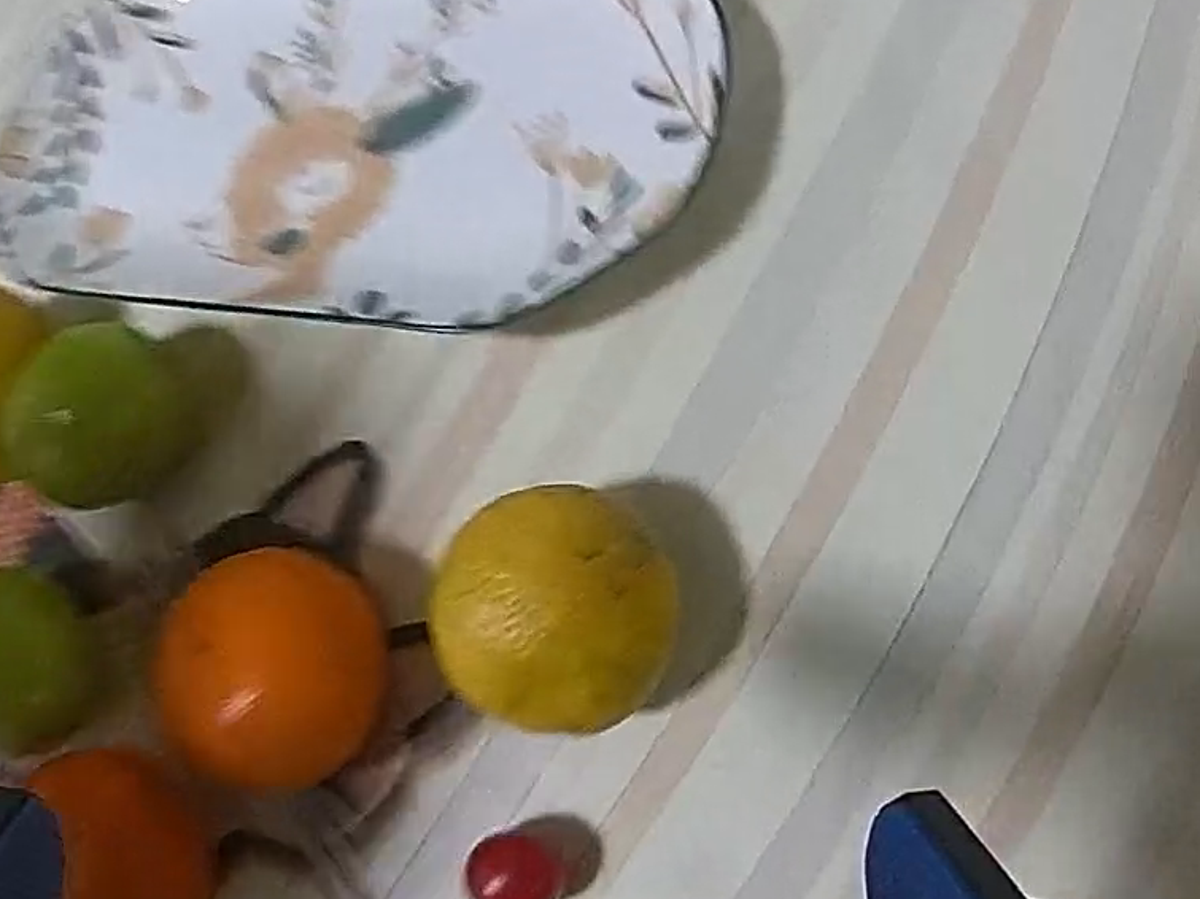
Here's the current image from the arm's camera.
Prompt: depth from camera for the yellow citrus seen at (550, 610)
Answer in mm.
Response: 212 mm

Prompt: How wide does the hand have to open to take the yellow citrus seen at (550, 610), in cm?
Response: 5.8 cm

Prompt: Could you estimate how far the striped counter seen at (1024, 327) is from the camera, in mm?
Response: 229 mm

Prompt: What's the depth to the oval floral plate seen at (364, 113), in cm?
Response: 30.3 cm

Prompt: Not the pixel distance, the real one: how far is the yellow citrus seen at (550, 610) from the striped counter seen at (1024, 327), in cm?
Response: 15.1 cm

